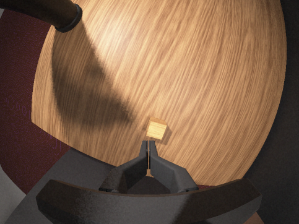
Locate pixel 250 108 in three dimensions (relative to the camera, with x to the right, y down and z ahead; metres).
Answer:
(0.316, -0.011, 0.275)

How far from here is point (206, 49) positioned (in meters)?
0.236

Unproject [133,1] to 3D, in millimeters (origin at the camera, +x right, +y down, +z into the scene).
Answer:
(-40, -277, 200)

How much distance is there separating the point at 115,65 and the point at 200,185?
1790mm

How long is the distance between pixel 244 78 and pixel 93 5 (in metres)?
0.463

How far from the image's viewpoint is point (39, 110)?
260 mm

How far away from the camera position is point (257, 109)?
0.909 ft

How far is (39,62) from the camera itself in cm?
22.4

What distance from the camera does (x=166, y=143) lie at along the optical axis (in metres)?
0.290

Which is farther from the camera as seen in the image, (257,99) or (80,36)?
(257,99)

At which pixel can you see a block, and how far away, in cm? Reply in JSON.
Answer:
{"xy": [156, 128], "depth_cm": 24.2}

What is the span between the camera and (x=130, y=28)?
0.725 ft

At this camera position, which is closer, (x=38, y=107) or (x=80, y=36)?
(x=80, y=36)

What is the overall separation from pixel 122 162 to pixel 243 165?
0.459 m

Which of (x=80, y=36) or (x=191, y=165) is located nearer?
(x=80, y=36)

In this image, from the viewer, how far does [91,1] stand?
0.624 feet

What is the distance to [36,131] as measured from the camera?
3.584 ft

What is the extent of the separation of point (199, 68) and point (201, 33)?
0.309 feet
